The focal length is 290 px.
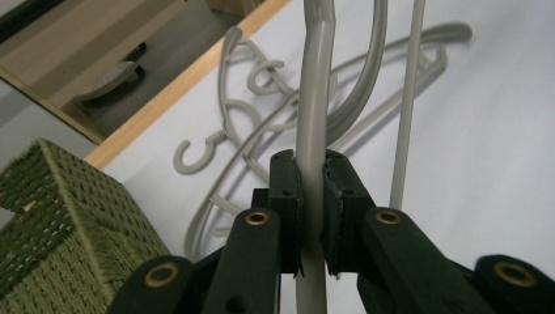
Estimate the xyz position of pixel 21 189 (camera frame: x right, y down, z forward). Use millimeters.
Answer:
(-293, 37, 322)

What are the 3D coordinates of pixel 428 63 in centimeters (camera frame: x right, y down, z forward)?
(18.7, -11.6, 35.0)

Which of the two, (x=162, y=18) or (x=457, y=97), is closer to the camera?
(x=457, y=97)

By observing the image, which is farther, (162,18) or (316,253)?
(162,18)

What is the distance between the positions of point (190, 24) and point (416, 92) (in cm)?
199.1

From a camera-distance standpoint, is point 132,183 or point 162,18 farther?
point 162,18

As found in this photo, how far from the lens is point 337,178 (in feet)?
0.288

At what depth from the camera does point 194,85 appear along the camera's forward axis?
1.674 feet

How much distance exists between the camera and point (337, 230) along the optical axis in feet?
0.262

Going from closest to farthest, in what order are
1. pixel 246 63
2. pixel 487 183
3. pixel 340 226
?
pixel 340 226, pixel 487 183, pixel 246 63

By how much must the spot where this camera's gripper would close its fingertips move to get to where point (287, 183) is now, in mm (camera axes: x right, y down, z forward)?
(-7, 1, -27)

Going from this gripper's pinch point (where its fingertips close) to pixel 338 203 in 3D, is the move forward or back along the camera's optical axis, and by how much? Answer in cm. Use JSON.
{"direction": "back", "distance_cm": 3.4}

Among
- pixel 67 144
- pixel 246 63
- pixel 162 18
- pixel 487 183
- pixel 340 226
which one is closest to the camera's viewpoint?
pixel 340 226

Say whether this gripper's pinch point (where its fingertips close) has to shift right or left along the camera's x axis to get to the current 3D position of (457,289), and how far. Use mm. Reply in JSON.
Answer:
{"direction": "right", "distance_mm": 22}

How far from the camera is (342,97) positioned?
1.211 ft

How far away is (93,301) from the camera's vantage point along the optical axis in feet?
1.011

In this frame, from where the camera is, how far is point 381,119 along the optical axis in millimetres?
331

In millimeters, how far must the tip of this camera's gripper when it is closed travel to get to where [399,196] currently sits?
194

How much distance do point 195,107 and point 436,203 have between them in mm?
356

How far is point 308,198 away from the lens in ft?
0.314

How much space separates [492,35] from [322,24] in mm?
359

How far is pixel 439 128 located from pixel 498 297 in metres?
0.287

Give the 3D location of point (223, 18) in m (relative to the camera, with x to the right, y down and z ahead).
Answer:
(-0.362, -0.909, 1.864)

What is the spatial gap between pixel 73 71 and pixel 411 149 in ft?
4.686

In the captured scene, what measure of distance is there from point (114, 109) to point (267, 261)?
6.271 ft

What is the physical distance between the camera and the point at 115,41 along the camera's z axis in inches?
50.61

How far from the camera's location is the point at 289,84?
41.3 centimetres
